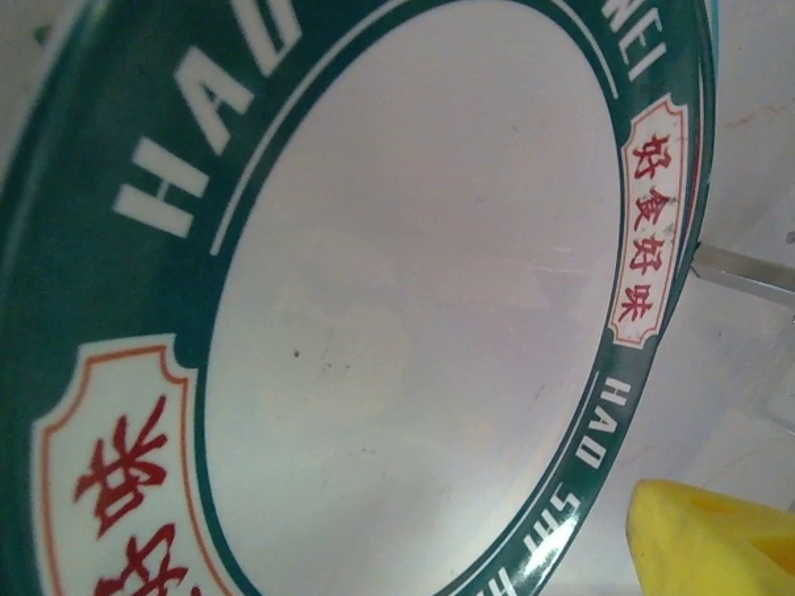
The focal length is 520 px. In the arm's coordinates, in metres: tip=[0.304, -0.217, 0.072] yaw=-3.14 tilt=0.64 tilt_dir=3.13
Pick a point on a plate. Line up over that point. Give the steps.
Plate: pixel (338, 270)
Spot straight below the gripper: (324, 410)
Gap right in the picture ~ 0.008 m
Gap up in the picture ~ 0.032 m
Picture right, in the arm's axes = (cos(yaw), sin(yaw)) = (cos(-3.14), sin(-3.14)) = (-1.000, -0.002)
Picture up, in the arm's axes = (-sin(yaw), cos(yaw)) = (0.002, -1.000)
Move = gap right * picture right + gap up * picture up = 0.008 * (-1.000, -0.002) + 0.032 * (0.002, -1.000) = (-0.008, -0.032) m
Goal = tip + move = (0.304, -0.217) + (-0.008, -0.032) = (0.296, -0.249) m
Length of the move = sqrt((-0.008)**2 + (-0.032)**2) = 0.033 m
Lined up before moving (within 0.02 m)? 0.033 >= 0.02, so no
